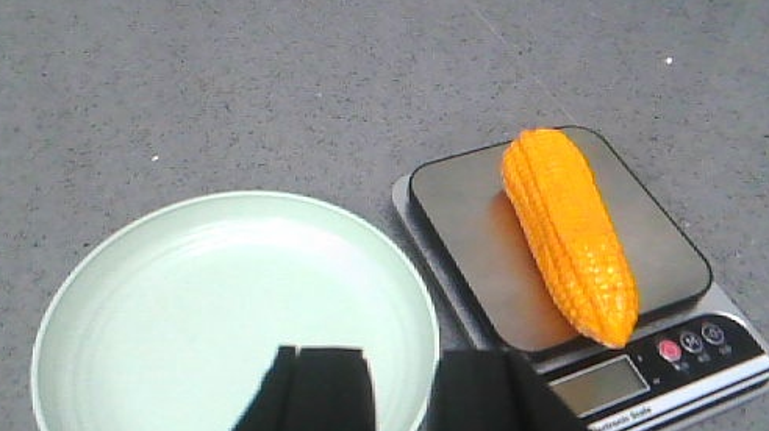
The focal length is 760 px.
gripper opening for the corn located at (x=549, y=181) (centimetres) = 4.3
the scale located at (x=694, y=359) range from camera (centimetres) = 40.2
